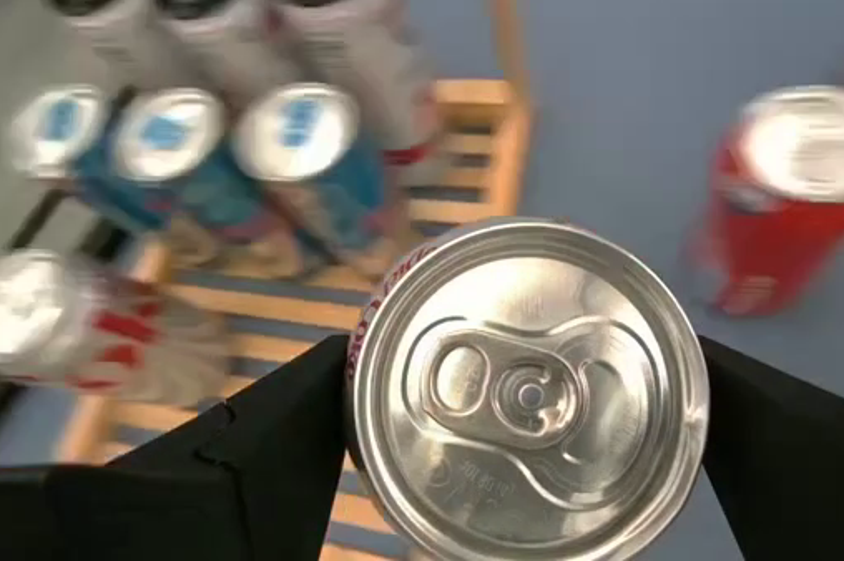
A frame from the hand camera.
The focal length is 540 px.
1. What length does the blue-tabbed can at pixel column 309, row 155 have? [millimeters] Digits only.
105
2. How much jaw opening does the blue-tabbed can at pixel column 309, row 155 require? [millimeters] Digits only.
53
3. For the log: distance between the blue-tabbed can at pixel column 309, row 155 and the shiny metal can at pixel column 62, row 326? [millimeters] Digits only.
141
4. Estimate depth: the blue-tabbed can at pixel column 309, row 155. [millimeters] Digits only.
245
